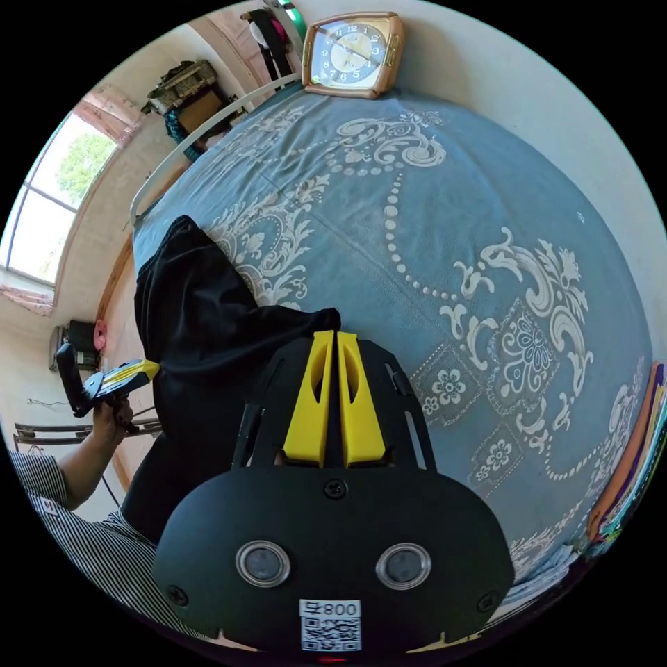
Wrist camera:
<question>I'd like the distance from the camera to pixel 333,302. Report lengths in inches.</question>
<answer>10.0 inches</answer>
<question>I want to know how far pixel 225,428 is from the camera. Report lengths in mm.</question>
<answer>255 millimeters</answer>
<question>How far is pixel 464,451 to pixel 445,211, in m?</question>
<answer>0.334 meters</answer>
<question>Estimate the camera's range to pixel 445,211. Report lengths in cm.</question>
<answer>22.8 centimeters</answer>
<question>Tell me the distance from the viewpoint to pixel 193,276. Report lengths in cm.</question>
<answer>27.0 centimeters</answer>
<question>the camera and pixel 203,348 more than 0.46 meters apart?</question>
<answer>nope</answer>
